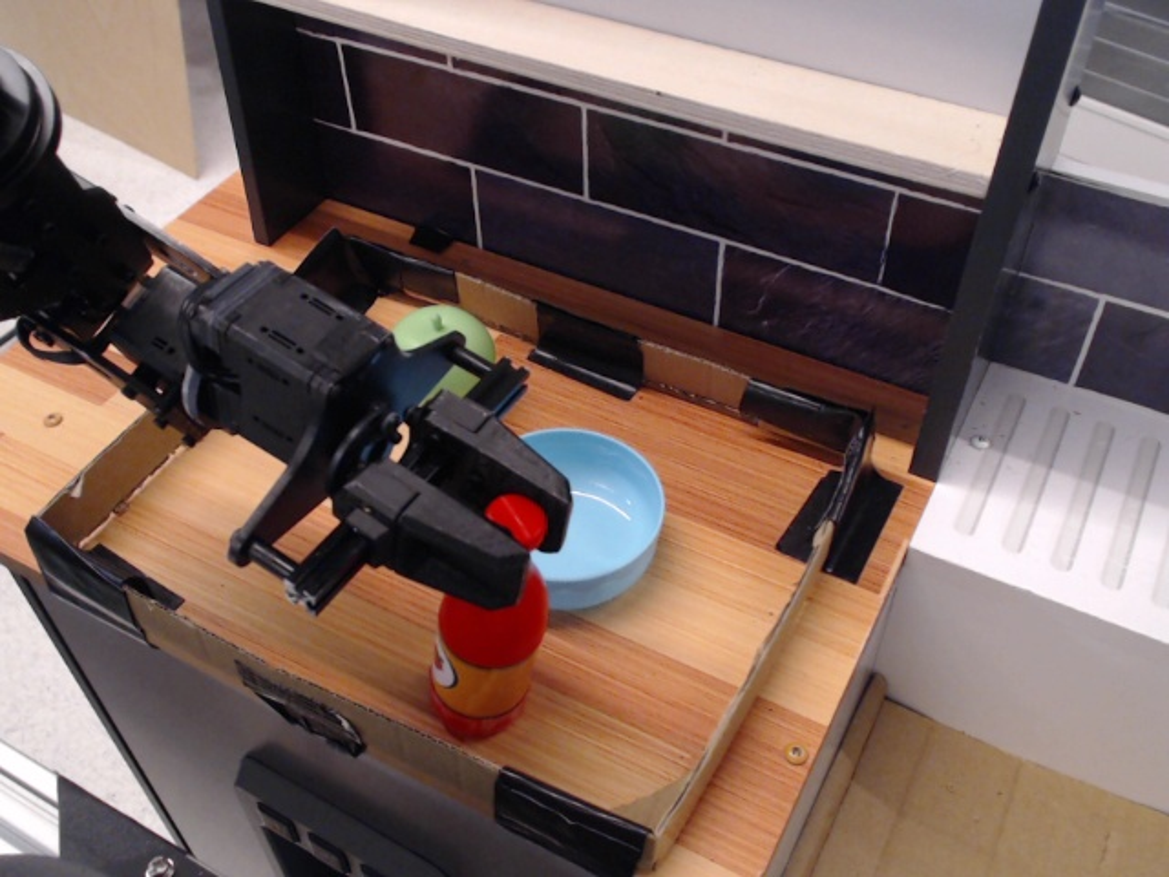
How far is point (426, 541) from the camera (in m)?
0.306
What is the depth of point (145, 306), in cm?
32.7
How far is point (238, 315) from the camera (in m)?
0.295
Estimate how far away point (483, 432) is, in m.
0.308
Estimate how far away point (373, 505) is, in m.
0.289
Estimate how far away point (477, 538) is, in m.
0.287
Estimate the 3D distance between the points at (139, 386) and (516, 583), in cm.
12.9
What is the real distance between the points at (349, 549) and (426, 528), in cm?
2.1
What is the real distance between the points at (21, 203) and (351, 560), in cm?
12.4
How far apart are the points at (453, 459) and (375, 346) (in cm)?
4.1
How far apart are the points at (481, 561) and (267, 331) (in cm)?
8.3
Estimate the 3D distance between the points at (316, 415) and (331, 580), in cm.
4.3
